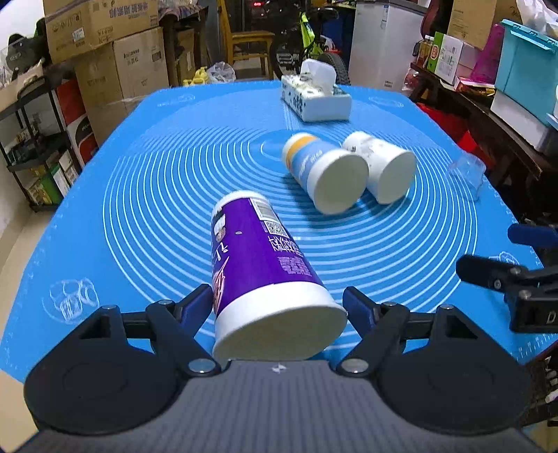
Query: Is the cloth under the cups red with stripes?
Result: No, the cloth is blue.
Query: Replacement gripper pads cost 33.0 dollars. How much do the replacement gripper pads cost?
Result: The replacement gripper pads cost 33.0 dollars.
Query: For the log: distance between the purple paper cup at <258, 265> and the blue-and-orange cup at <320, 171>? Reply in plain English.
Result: It's about 131 millimetres.
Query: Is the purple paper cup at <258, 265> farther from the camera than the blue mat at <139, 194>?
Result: No.
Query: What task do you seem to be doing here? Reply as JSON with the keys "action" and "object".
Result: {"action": "handling or stacking", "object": "cups"}
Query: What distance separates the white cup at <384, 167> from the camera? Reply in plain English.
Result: Looks like 243 millimetres.
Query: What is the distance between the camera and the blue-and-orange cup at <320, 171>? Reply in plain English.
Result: It's about 229 millimetres away.
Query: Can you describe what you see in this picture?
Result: A black gripper is at a purple and white cup lying on a blue striped cloth, with more cups and small items further back and cardboard boxes in the background.
